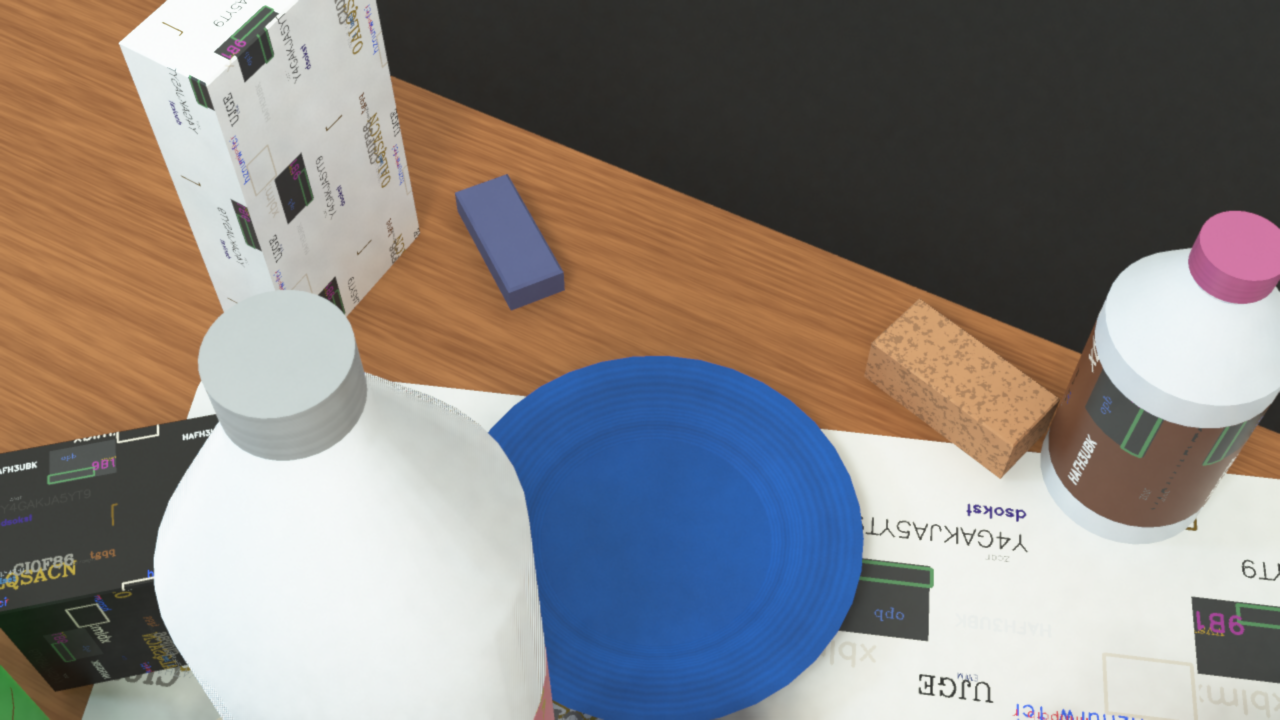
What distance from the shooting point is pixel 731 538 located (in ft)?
1.999

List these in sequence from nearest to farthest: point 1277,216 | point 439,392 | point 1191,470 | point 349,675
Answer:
point 349,675
point 1191,470
point 439,392
point 1277,216

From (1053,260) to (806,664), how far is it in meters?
0.585

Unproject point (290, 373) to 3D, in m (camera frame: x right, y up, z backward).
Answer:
(-0.067, -0.003, -0.286)

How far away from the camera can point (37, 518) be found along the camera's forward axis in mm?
538

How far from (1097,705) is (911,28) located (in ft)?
1.730

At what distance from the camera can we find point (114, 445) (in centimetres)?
55.6

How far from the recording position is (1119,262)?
104.1cm

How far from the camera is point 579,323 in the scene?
67.5cm

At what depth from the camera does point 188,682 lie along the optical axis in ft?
1.899

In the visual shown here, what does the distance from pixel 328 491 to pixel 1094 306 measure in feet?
2.884

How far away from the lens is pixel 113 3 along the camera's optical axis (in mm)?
790

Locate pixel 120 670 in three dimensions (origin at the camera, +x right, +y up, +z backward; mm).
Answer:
(-199, -119, -573)

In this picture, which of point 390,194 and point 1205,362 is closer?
point 1205,362

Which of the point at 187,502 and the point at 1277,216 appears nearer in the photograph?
the point at 187,502

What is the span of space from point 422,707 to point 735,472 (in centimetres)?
30.3

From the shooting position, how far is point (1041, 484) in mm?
628
